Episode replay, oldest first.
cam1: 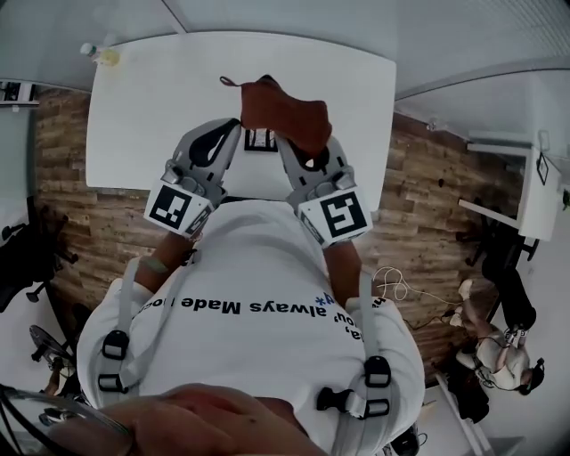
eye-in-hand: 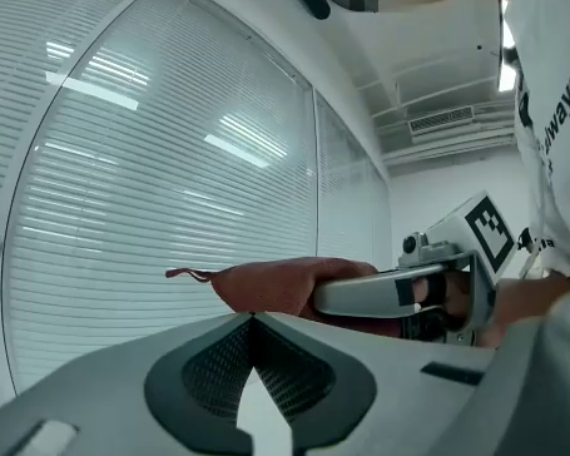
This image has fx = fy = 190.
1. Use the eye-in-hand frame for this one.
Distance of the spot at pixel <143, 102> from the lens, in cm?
Around 38 cm.
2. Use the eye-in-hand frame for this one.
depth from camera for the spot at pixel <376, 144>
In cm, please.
That's 248 cm.
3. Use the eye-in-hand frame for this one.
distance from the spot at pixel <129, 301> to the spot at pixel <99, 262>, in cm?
Roughly 12 cm.
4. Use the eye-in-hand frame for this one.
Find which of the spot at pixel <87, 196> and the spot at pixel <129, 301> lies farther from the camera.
That would be the spot at pixel <129, 301>.
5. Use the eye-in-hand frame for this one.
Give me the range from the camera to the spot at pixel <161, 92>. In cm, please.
Roughly 42 cm.
